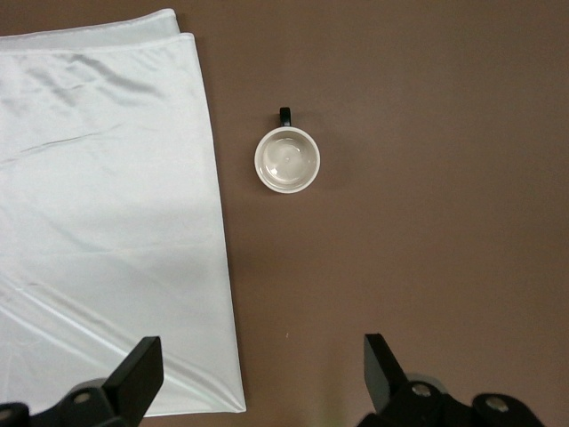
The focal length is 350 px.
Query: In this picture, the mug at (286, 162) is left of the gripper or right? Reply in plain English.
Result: With the gripper as reference, the mug at (286, 162) sits to the right.
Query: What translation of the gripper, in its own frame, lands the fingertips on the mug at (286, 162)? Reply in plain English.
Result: The hand-frame displacement from the fingertips to the mug at (286, 162) is 1.5 cm right, 9.9 cm up and 43.0 cm forward.
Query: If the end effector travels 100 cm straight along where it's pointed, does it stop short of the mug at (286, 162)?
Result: No.
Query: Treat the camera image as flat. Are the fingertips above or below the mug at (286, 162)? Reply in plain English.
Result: In the camera image, the fingertips are below the mug at (286, 162).
